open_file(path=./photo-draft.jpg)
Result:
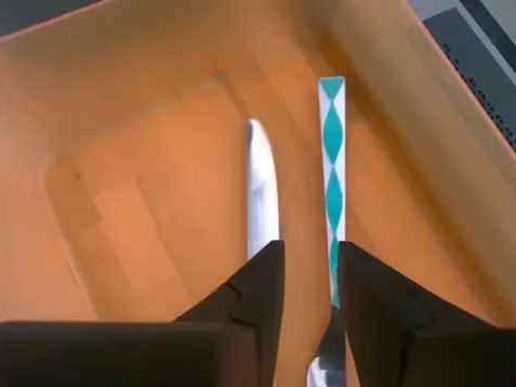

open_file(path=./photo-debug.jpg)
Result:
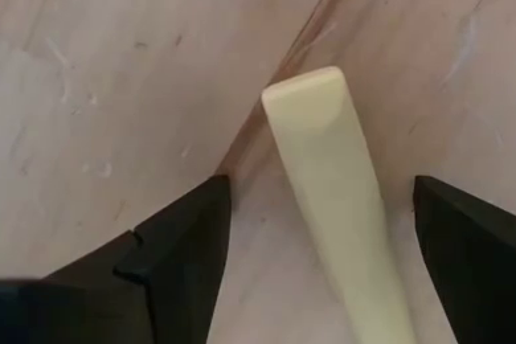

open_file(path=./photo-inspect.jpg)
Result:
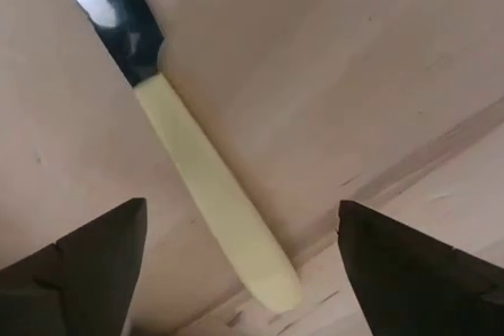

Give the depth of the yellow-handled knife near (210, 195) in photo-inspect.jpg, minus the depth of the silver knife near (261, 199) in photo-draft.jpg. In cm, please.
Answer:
-4.5
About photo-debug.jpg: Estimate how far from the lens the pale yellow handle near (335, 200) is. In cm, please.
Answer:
9.9
